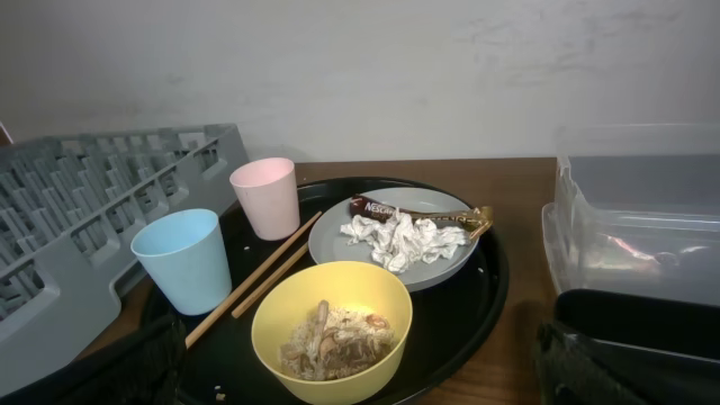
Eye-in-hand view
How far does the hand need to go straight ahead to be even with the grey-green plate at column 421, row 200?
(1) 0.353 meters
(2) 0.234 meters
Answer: (1)
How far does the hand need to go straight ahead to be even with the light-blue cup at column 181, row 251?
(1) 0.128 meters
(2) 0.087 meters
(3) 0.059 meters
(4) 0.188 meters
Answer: (4)
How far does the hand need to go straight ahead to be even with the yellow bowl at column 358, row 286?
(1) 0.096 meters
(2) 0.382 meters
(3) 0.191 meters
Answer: (3)
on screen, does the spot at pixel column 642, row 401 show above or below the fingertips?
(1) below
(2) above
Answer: (1)
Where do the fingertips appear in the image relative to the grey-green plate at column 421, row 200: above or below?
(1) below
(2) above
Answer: (1)
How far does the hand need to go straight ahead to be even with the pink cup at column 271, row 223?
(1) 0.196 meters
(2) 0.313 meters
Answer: (2)
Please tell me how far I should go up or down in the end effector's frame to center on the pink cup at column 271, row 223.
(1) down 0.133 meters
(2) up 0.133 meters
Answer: (1)
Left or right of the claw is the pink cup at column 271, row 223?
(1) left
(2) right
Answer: (1)
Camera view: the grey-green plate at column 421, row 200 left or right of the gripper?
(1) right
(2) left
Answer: (1)
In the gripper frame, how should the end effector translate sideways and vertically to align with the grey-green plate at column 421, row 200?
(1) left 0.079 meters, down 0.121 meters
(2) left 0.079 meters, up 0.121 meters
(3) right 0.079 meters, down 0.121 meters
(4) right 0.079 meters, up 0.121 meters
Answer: (3)
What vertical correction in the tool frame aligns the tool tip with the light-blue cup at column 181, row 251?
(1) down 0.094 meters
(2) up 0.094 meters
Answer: (1)
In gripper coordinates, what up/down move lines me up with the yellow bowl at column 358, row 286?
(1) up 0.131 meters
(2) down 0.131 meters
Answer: (2)
